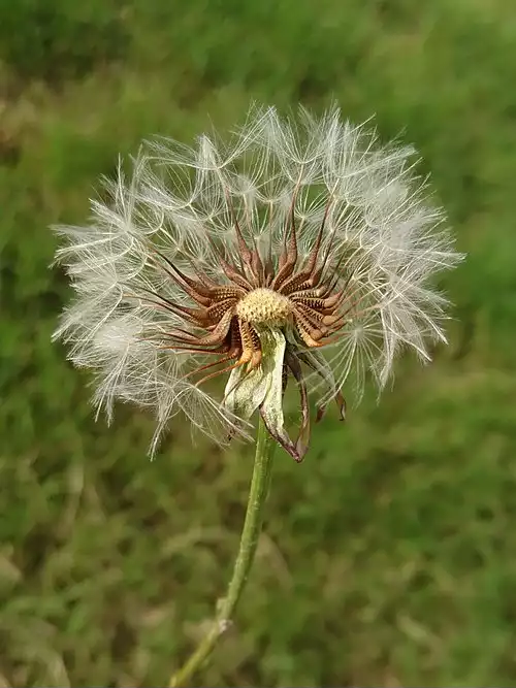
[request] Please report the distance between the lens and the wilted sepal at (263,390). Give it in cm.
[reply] 13.9 centimetres
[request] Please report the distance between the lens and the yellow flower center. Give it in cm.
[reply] 14.2 centimetres
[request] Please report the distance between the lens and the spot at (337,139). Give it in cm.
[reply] 16.1 centimetres
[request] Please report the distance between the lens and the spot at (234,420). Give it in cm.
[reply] 14.4 centimetres
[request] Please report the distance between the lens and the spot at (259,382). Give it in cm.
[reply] 14.0 centimetres
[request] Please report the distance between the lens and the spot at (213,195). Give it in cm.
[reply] 16.5 centimetres
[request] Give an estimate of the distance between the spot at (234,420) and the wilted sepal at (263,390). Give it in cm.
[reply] 0.7 centimetres
